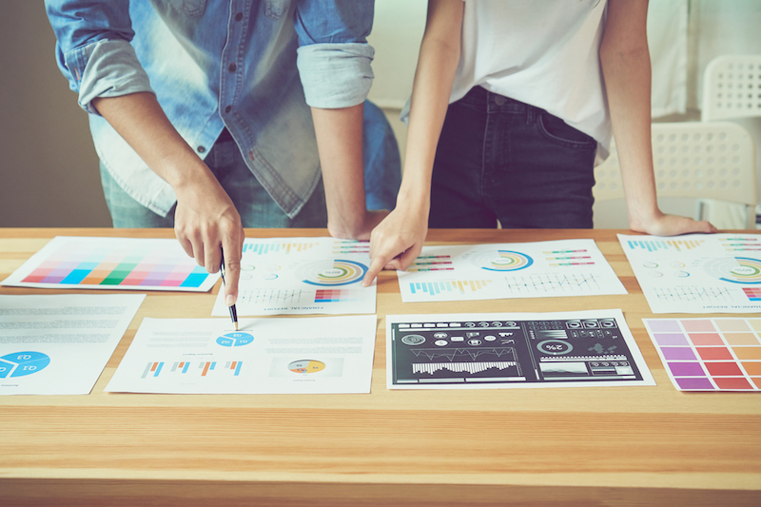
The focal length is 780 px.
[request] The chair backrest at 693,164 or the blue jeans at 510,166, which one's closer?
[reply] the blue jeans
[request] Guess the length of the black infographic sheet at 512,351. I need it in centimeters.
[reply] around 28.7 cm
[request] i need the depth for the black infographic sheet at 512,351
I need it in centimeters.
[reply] around 88.4 cm
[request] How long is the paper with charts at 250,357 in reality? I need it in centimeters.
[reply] around 29.0 cm
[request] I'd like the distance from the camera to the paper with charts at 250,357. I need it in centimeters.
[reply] around 88.6 cm
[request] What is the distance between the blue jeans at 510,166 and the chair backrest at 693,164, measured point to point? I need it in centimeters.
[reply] around 76.3 cm
